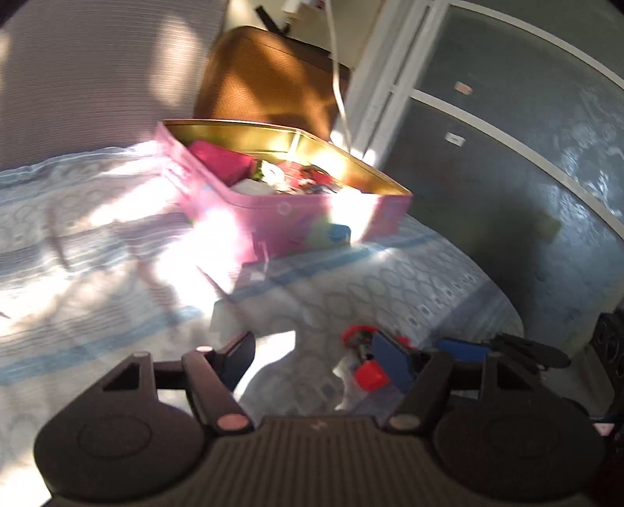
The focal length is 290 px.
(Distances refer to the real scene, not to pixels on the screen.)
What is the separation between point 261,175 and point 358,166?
0.608ft

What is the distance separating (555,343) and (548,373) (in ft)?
1.491

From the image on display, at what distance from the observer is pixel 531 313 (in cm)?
49.2

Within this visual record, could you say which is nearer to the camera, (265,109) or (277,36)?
(277,36)

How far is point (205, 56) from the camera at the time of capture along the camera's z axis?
35.1cm

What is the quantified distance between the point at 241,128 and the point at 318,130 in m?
0.218

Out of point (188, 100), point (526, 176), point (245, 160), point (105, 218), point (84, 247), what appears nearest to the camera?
point (84, 247)

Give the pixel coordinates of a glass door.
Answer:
(507,156)

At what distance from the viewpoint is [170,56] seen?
0.312 metres

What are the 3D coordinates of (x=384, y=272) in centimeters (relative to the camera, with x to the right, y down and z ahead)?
(7.7, 0.7, 33.2)

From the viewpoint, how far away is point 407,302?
0.977 feet

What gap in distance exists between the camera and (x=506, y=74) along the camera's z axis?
39.8 centimetres

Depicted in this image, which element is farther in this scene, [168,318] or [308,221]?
[308,221]

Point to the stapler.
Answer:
(365, 359)

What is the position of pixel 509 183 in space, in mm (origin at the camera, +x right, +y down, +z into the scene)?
(382, -166, 470)

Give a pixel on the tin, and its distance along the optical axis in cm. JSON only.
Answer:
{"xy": [281, 218], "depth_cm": 25.5}

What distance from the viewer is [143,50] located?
10.81 inches

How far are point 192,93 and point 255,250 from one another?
13.16 inches

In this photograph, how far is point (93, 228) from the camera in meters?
0.223

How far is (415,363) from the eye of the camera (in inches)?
4.13
